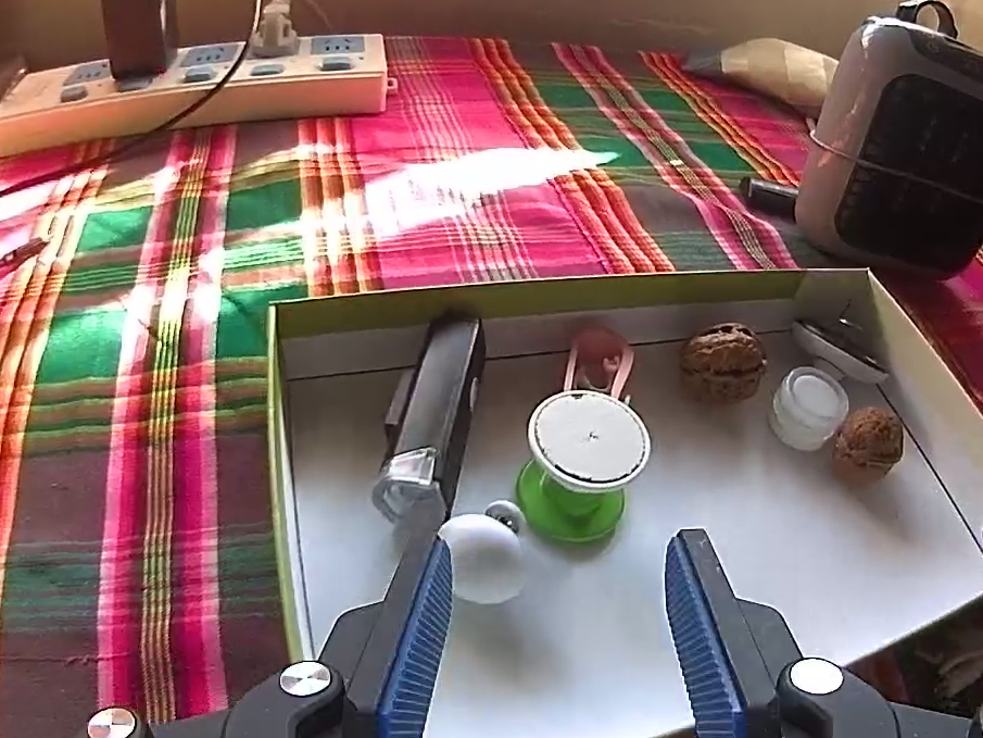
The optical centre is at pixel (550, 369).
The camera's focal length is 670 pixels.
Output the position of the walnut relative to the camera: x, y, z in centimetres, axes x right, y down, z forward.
(5.9, -0.5, 22.7)
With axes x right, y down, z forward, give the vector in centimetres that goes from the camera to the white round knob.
(-1.8, 4.5, 16.4)
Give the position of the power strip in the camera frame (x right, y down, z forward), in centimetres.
(-20.3, -16.0, 31.1)
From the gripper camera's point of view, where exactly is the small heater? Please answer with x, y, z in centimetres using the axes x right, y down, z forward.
(18.3, -10.6, 28.2)
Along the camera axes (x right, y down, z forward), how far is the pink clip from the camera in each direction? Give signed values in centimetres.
(1.6, -0.6, 22.5)
